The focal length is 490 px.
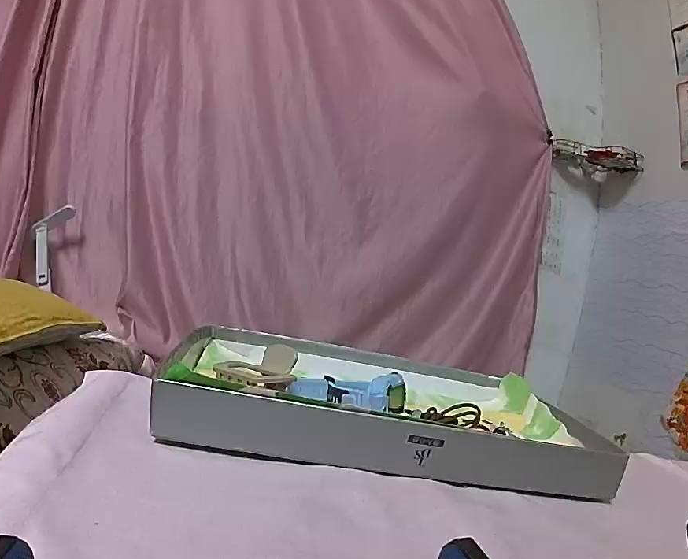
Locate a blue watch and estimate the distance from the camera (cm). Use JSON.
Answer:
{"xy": [368, 394], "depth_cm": 32.5}

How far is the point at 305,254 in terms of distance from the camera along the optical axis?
55.52 inches

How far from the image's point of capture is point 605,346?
4.593 feet

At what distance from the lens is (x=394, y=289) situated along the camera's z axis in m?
1.436

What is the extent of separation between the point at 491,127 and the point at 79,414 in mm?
1444

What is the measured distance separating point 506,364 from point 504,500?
1.293 m

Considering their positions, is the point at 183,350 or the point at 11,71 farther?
the point at 11,71

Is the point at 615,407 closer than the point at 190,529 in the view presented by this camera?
No

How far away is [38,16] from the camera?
118.2cm

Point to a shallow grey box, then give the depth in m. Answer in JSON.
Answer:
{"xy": [386, 459], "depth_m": 0.270}

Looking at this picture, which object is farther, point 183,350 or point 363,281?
point 363,281

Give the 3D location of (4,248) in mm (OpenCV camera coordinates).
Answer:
(-1028, -157, 1244)

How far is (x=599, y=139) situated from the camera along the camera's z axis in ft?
5.056

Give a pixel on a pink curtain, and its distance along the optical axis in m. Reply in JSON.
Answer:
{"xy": [211, 116], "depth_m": 1.349}

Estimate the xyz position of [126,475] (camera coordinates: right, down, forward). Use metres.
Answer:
(-0.107, 0.095, 0.208)

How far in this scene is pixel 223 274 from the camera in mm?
1384

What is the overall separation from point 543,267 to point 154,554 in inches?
61.88

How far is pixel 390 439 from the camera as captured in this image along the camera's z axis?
0.878 ft

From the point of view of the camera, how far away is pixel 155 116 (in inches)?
51.91

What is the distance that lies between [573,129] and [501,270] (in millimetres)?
610
